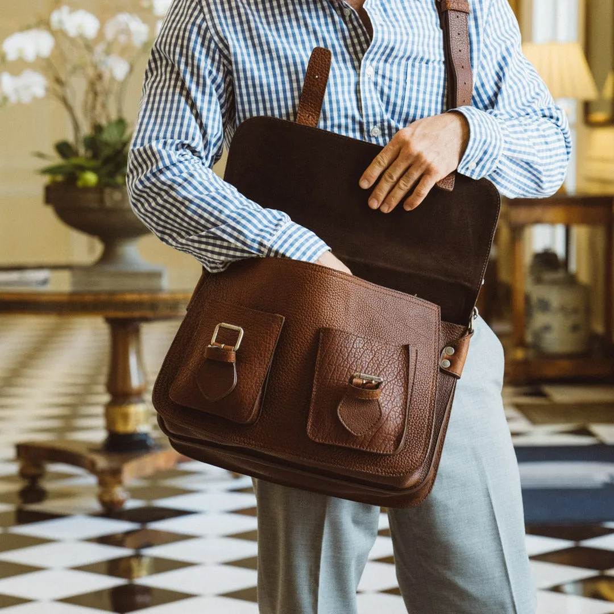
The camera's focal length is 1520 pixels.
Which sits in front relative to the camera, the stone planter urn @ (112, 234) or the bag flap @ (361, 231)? The bag flap.
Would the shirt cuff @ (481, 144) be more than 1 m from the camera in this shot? Yes.
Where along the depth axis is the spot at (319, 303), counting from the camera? 1.89 m.
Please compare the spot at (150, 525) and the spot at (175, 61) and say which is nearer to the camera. The spot at (175, 61).
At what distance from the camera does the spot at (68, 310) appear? 3.99 m.
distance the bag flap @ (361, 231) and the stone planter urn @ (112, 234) 2.55 m.
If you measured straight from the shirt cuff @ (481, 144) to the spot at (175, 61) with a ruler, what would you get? 0.42 m.
